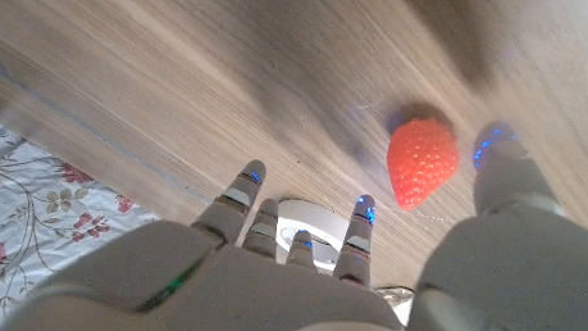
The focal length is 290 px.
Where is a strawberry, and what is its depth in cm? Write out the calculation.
Location: (419, 161)
Opposite edges: (391, 181), (450, 130)
Size in pixels = sqrt((450 - 391)^2 + (181 - 130)^2) = 78 px
True size ≈ 4.0 cm
Depth = focal length * true size / size in pixels = 290 * 4.0 / 78 = 14.9 cm
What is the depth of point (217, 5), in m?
0.162
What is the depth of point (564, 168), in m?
0.161
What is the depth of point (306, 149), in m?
0.234
